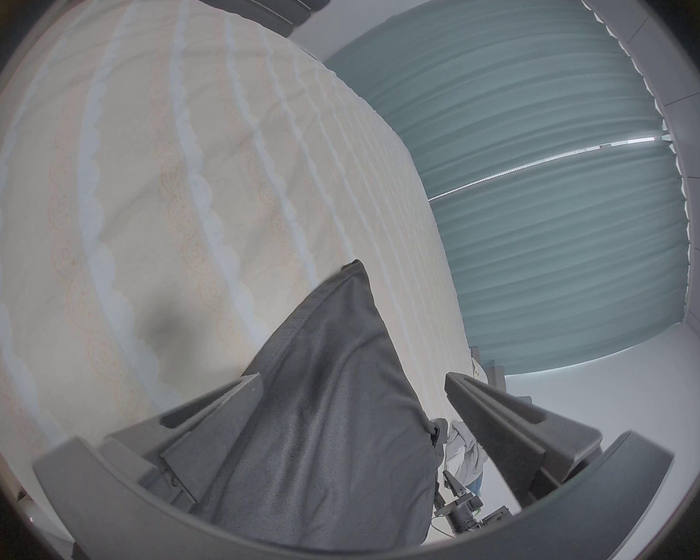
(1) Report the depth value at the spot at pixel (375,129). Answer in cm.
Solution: The depth is 54.5 cm.
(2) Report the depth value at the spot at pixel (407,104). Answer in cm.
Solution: The depth is 115.0 cm.
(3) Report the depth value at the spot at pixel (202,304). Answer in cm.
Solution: The depth is 10.7 cm.
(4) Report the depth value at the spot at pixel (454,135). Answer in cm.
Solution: The depth is 109.2 cm.
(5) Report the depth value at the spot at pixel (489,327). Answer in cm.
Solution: The depth is 140.5 cm.
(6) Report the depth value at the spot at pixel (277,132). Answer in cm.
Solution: The depth is 18.7 cm.
